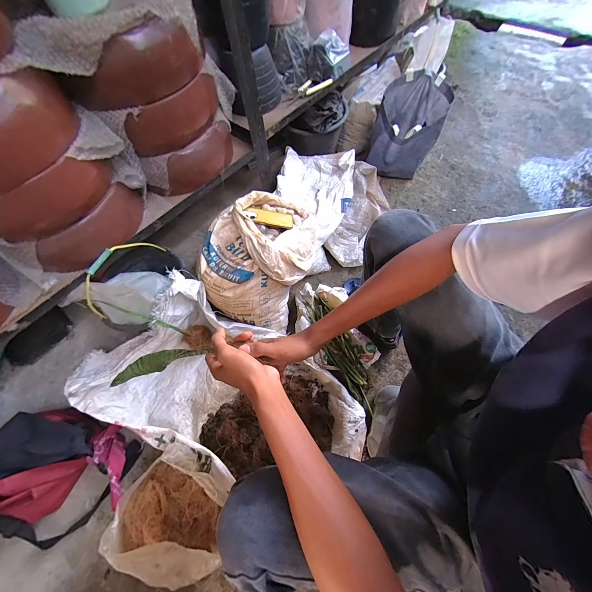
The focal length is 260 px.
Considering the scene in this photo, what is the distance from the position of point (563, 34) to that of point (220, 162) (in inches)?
80.51

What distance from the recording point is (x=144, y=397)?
82.5 cm

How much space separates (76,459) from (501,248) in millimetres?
1047

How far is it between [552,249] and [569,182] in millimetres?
1209

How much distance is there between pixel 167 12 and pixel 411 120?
0.942 metres

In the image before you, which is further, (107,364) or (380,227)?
(107,364)

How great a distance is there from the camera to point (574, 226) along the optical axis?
0.747ft

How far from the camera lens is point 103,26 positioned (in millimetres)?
444

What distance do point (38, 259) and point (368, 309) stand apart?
2.490 feet

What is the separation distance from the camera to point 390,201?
3.517 feet

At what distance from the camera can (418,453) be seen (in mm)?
461

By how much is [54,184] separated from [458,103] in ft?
5.403

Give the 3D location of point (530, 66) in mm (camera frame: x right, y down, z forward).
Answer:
(1188, -1164, 1307)

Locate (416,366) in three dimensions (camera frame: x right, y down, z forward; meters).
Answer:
(0.243, 0.143, 0.520)

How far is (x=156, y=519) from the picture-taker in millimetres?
577

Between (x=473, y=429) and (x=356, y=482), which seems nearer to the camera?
(x=356, y=482)

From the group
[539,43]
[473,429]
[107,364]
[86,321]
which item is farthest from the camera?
[539,43]

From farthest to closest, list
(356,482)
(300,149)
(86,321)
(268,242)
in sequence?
(300,149) → (86,321) → (268,242) → (356,482)

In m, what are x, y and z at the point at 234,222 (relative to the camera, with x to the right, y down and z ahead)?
(-0.183, -0.216, 0.763)

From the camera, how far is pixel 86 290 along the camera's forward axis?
627 millimetres

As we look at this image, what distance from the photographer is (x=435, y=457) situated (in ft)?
1.428

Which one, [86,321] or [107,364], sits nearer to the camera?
[107,364]

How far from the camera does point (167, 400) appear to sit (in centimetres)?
81.1
